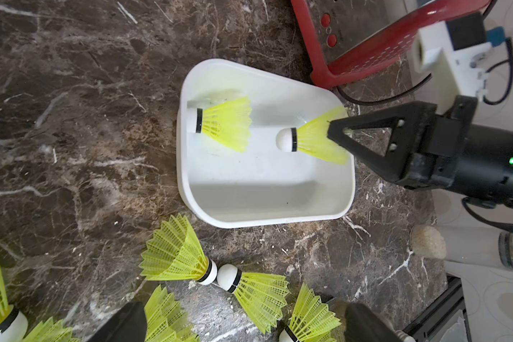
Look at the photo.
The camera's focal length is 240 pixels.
How far to the left or right of where the gripper is pointing is the shuttlecock at 260,290? Answer in a sentence.
The left-right offset of the shuttlecock at 260,290 with respect to the end effector is 2 cm to the right.
What's the distance to the shuttlecock at 260,290 from the camera position? Answer in a sentence.
Seen from the camera, the shuttlecock at 260,290 lies at a depth of 28 cm.
